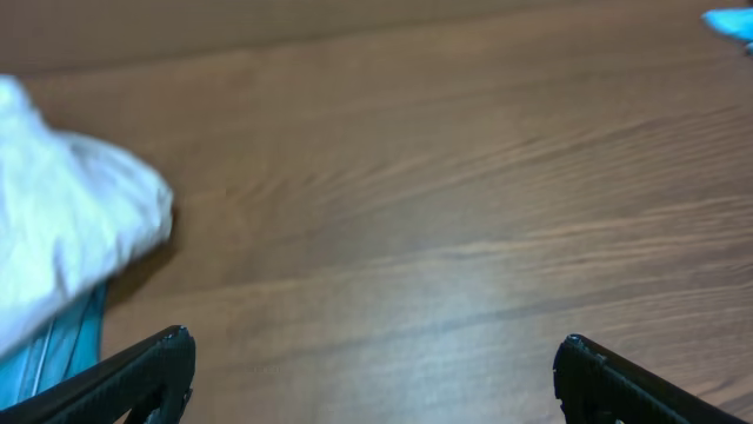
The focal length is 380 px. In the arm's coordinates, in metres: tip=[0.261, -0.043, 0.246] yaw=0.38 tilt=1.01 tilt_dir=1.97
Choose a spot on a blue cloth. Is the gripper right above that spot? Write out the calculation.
Blue cloth: at (59, 353)
Where the gripper would land: (381, 418)
Error right in the image ≈ -0.274 m
Error up in the image ≈ 0.044 m
Image right, in the arm's axes = (cos(yaw), sin(yaw)) = (cos(0.38), sin(0.38)) = (0.929, 0.371)
Image up, in the arm's axes = (-sin(yaw), cos(yaw)) = (-0.371, 0.929)
Move = error right × image right + error up × image up = -0.274 × (0.929, 0.371) + 0.044 × (-0.371, 0.929) = (-0.271, -0.061) m
Target = tip + move = (0.261, -0.043) + (-0.271, -0.061) = (-0.010, -0.104) m
Distance to move = √((-0.271)² + (-0.061)²) = 0.278 m
Lined up (within 0.02 m)? 0.278 ≥ 0.02, so no
